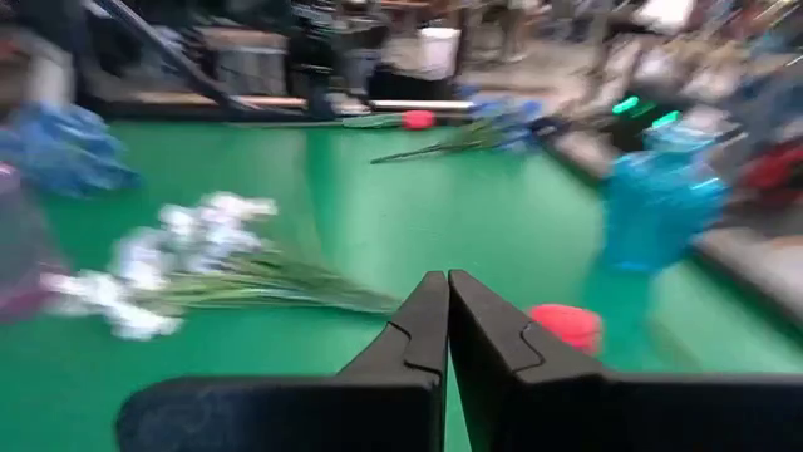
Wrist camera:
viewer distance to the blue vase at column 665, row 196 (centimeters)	34
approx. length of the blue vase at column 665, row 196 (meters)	0.13
